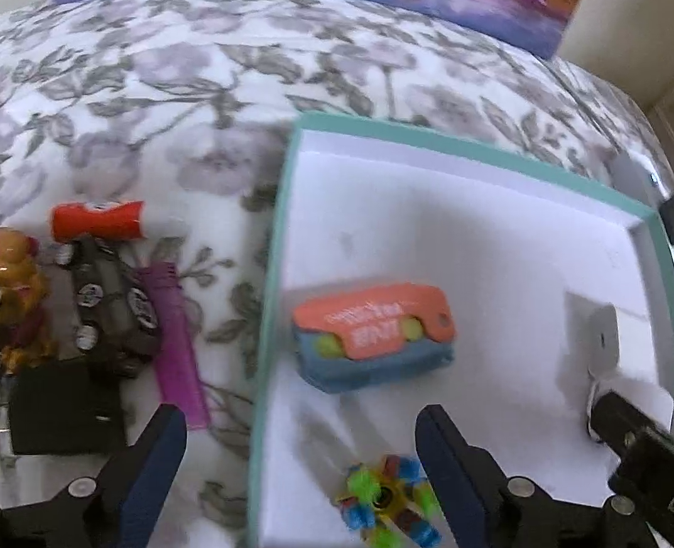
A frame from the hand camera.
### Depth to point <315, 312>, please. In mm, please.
159 millimeters.

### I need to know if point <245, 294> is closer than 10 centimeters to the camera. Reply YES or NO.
NO.

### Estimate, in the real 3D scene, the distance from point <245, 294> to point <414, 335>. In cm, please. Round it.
8 centimeters.

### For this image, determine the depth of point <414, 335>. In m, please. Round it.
0.16 meters.

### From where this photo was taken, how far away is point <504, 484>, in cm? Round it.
7 centimeters.

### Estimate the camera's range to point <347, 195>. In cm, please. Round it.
21 centimeters.

